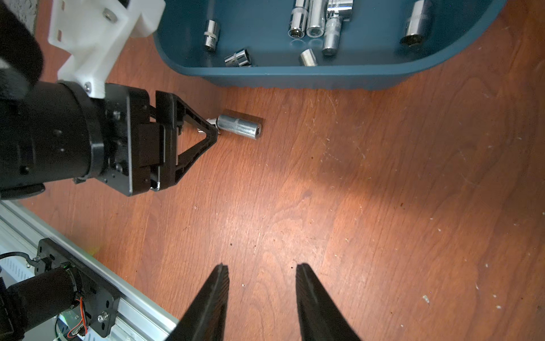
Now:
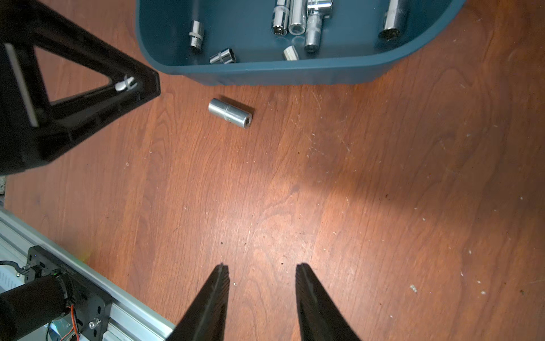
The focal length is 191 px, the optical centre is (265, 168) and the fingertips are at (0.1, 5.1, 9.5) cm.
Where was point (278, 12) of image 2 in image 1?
[296, 14]
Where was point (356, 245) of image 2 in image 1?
[368, 253]
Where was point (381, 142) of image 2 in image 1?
[398, 150]
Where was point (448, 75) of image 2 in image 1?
[471, 84]
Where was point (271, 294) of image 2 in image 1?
[280, 297]
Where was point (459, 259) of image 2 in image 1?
[475, 272]
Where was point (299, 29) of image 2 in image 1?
[317, 32]
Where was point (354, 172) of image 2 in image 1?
[369, 180]
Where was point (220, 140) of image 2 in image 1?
[232, 141]
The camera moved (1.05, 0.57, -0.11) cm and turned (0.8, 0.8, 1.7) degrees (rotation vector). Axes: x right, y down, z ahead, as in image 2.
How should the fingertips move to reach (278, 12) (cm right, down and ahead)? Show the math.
Same point in image 1: (296, 14)
Lens distortion: small, but non-square pixels can throw off triangulation
Depth ≈ 18.3 cm
Right of the camera ≈ 1.2 cm
Down from the camera ≈ -13.9 cm
Offset = (right, down, depth) - fingertips = (1.2, -13.9, 18.3) - (0.1, 5.1, 9.5) = (1.1, -19.0, 8.8) cm
Between the fingers? no
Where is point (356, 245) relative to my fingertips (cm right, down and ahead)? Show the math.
Same point in image 1: (368, 253)
Lens distortion: small
Corrected for the turn = (368, 253) rotated by (-0.8, -0.8, -1.7) degrees = (368, 253)
Disparity in x = 368 - 356 = 12 px
Pixels from centre = 368 - 265 = 103 px
Depth = (focal length × move right - pixels from centre × move ahead) / disparity = (191 × 1.05 - 103 × (-0.11)) / 12 = (200.55 - (-11.33)) / 12 = 211.88 / 12 = 17.7 cm
Right of the camera ≈ 8.4 cm
Down from the camera ≈ 6.7 cm
Offset = (right, down, depth) - fingertips = (8.4, 6.7, 17.7) - (0.1, 5.1, 9.5) = (8.3, 1.6, 8.2) cm
Between the fingers? no
